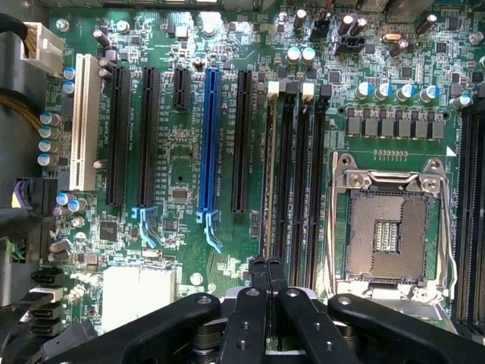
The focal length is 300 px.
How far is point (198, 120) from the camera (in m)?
0.196
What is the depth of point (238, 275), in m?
0.195
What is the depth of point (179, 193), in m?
0.196
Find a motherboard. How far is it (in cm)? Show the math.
Pixel: (214, 140)
Endpoints: (44, 168), (457, 162)
Size in the image = √((457 − 44)² + (168 − 162)²) = 413 px
Physical size ≈ 27.1 cm
Depth = focal length × physical size ÷ size in the image = 300 × 27.1 ÷ 413 = 19.7 cm
